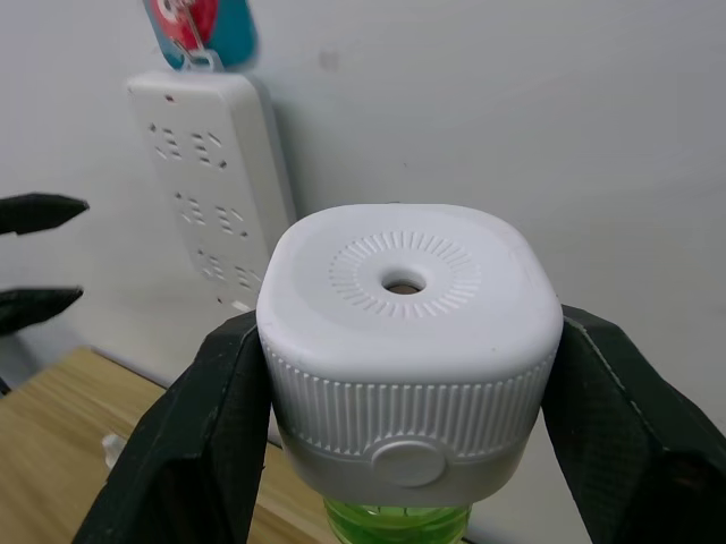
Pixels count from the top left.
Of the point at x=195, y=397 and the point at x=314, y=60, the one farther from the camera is the point at x=314, y=60.
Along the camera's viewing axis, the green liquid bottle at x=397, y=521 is 0.093 m out.
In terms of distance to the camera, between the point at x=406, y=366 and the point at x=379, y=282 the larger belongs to the point at x=379, y=282.
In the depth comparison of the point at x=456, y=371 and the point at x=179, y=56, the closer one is the point at x=456, y=371.
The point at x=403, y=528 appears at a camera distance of 0.095 m.
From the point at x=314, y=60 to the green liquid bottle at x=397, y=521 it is 0.214 m.
